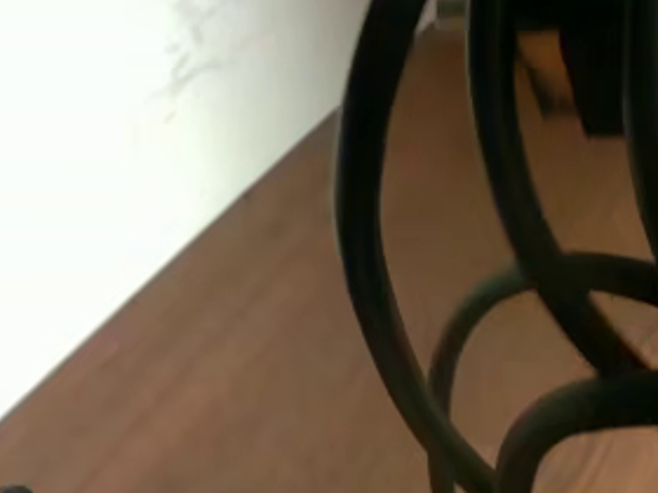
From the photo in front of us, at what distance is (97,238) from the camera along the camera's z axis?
646mm

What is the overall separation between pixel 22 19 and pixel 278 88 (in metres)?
0.263

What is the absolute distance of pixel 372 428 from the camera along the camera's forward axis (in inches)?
20.33

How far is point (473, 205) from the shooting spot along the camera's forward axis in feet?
2.186

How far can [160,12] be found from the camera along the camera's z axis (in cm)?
64.3

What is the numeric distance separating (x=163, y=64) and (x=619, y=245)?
15.78 inches

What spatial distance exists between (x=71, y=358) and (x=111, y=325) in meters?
0.041

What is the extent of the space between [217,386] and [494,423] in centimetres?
21.2

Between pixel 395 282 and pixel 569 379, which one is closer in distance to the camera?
pixel 569 379

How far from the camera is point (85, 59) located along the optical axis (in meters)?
0.602

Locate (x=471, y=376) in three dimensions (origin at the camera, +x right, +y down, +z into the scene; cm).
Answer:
(10.0, 9.2, 52.6)

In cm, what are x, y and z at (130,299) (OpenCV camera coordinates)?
(-16.8, 4.6, 68.2)

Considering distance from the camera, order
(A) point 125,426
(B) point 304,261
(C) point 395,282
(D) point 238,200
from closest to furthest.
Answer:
(A) point 125,426 < (C) point 395,282 < (B) point 304,261 < (D) point 238,200

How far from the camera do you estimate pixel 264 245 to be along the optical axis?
694 mm

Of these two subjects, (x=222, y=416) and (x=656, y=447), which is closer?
(x=656, y=447)

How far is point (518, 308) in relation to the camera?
562 mm

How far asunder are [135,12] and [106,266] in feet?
0.674

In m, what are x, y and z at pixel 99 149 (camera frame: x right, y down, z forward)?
(-0.177, -0.076, 0.628)

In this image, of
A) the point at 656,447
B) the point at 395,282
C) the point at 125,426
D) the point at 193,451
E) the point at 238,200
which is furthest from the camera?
the point at 238,200

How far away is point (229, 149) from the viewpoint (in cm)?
73.5

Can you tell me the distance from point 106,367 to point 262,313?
128 millimetres

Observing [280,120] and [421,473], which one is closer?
[421,473]

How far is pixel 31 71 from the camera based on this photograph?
1.877ft
